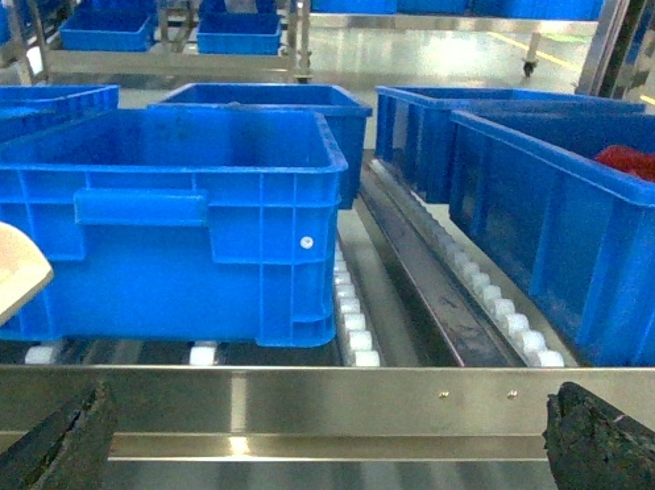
Query: Is the fingertip distance to the large blue crate located at column 183, row 223 shorter than 20 centimetres? Yes or no?
Result: No
